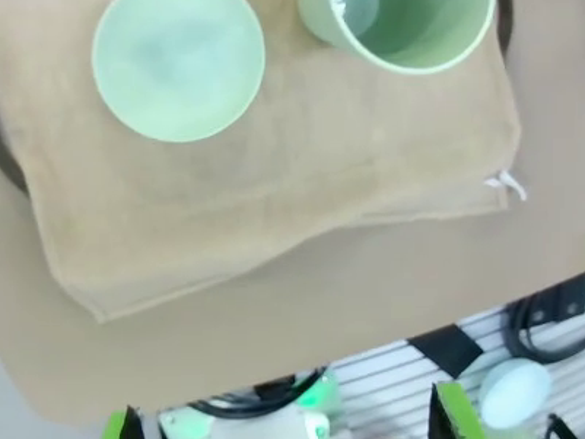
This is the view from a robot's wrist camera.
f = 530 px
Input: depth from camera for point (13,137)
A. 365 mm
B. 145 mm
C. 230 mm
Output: A
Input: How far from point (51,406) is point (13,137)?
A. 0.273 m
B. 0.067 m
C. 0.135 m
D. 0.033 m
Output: A
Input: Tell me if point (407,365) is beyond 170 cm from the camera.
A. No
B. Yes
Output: A
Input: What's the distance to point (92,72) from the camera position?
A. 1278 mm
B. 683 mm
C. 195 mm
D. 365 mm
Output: D
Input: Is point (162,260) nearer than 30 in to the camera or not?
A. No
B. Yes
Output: B
